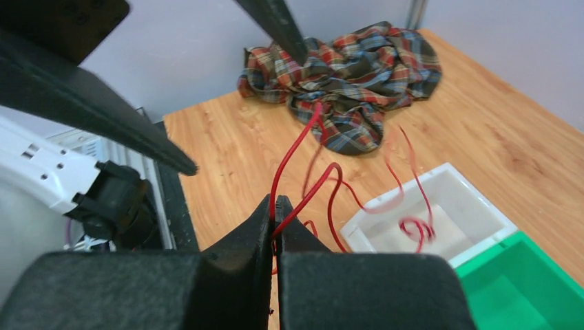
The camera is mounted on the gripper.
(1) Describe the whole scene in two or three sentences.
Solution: A wrist or gripper camera looks over a wooden tabletop, with dark gripper parts at the edges of the view and red string-like strands hanging in front of it. On the table are a crumpled plaid cloth, a white bin holding something red, and a green bin beside it. White and black machinery is visible at the left.
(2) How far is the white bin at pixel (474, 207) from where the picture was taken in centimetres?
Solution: 39.9
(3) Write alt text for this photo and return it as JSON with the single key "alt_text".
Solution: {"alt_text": "Gripper camera view of red strands held above a wooden table with a plaid cloth and two open bins"}
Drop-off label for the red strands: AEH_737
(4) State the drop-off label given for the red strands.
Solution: AEH_737
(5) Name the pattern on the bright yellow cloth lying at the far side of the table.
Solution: It's plaid, but dark and reddish, not bright yellow.
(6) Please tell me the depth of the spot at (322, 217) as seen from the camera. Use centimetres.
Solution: 47.2
